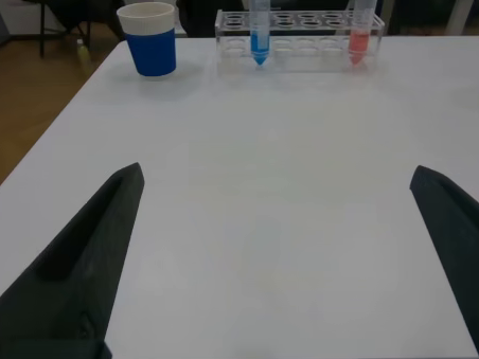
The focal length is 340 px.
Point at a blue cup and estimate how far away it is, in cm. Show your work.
Position in the image: (148, 46)
Edges: (127, 40), (173, 39)
Size in the image = sqrt((173 - 127)^2 + (40 - 39)^2) = 46 px
Real size: about 6.2 cm
Depth = focal length * real size / size in the image = 340 * 6.2 / 46 = 45.8 cm
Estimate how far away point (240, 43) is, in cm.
56.3
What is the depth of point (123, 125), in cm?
41.2
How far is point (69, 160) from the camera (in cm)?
36.3
